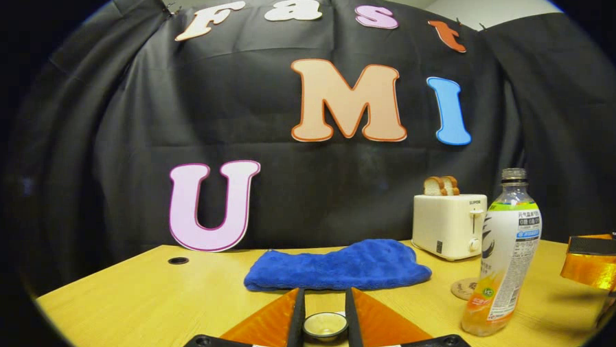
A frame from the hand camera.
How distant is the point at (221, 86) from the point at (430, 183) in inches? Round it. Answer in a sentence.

The point at (430, 183) and the point at (221, 86) sit about 29 inches from each other.

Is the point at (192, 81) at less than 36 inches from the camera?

yes

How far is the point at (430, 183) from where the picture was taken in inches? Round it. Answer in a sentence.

By my estimate, the point at (430, 183) is 21 inches from the camera.

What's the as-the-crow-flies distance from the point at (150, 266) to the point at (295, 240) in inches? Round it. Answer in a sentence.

In the real scene, the point at (150, 266) and the point at (295, 240) are separated by 17 inches, point to point.

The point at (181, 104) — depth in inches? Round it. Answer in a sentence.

The point at (181, 104) has a depth from the camera of 25 inches.

